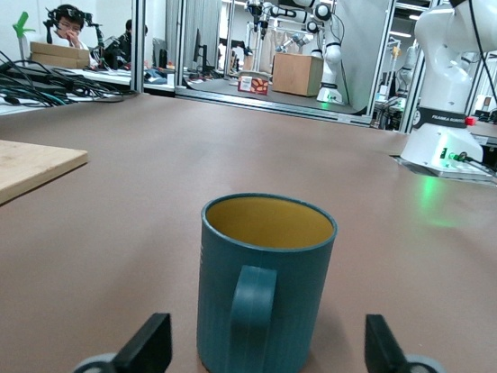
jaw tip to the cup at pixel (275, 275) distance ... 2 cm
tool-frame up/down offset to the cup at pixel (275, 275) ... up 2 cm
